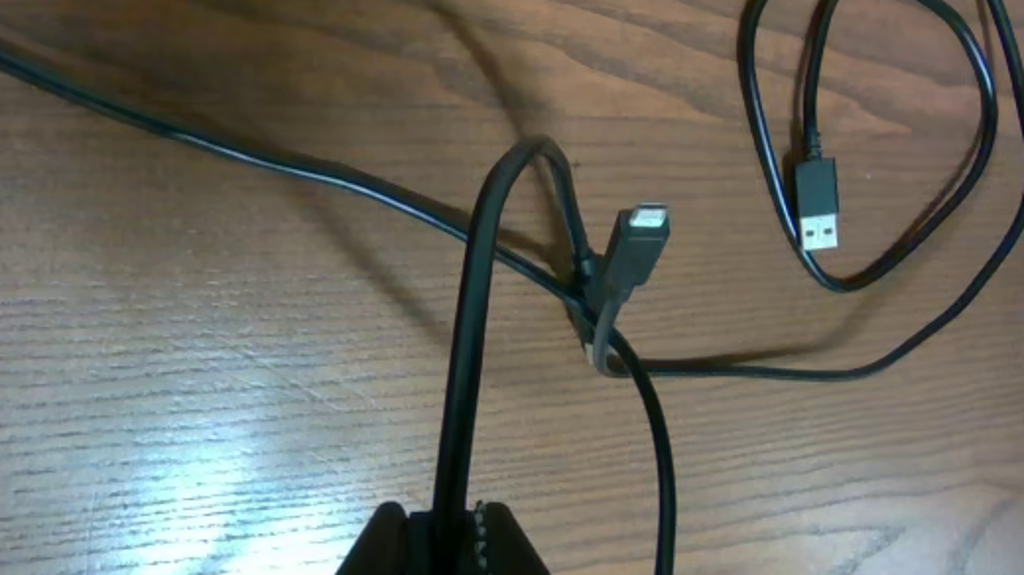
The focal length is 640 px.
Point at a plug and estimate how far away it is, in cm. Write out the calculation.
Position in the image: (818, 168)
Endpoints: (817, 158), (817, 249)
Size in the image = 249 - 158 = 91 px
Real size ≈ 3.4 cm
Distance = focal length × real size / size in the image = 640 × 3.4 / 91 = 23.9 cm
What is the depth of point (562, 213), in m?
0.209
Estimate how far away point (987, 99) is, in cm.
27.7
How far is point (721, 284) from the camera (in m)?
0.238
